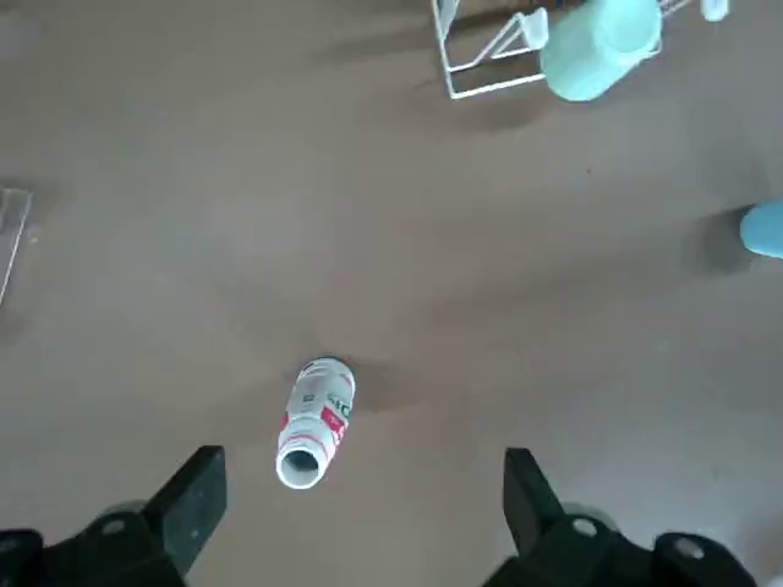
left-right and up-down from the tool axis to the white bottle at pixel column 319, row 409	Left: 2.4 in, then down: 3.1 in.
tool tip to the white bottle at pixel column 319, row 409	10.8 in.
